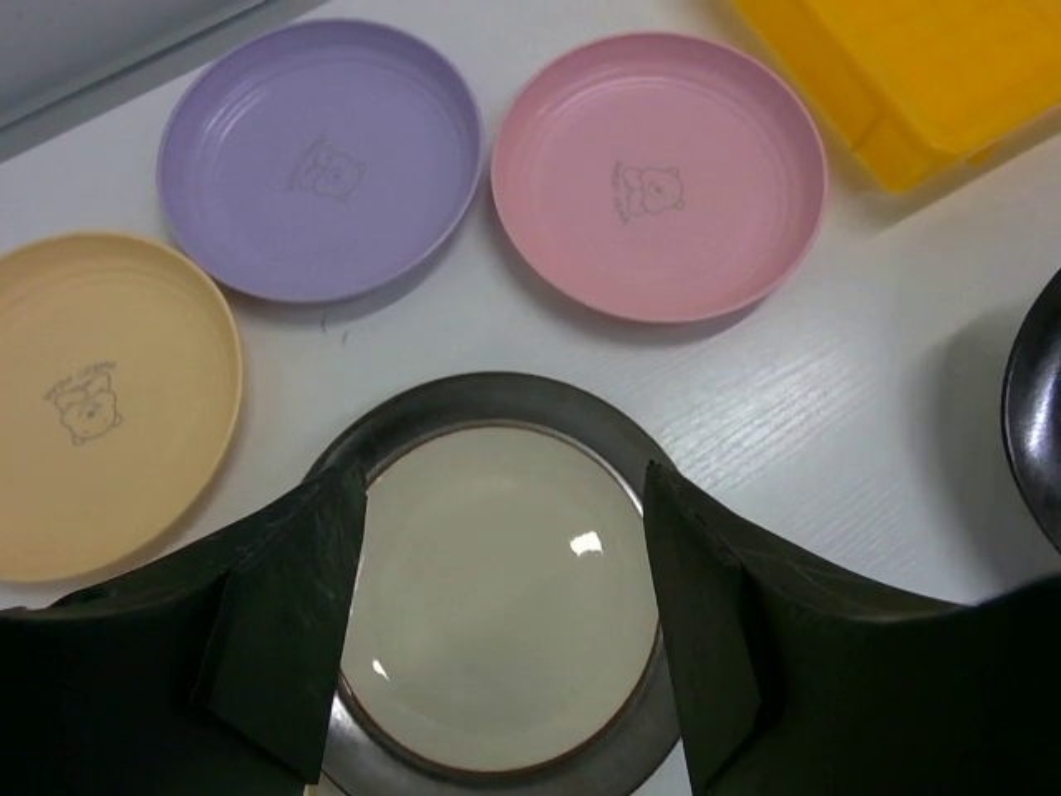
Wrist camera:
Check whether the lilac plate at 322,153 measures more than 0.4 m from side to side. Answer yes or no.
No.
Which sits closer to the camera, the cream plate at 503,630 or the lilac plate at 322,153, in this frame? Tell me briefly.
The cream plate, it seems.
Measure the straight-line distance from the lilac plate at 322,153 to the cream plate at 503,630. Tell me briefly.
Best guess: 0.313 m.
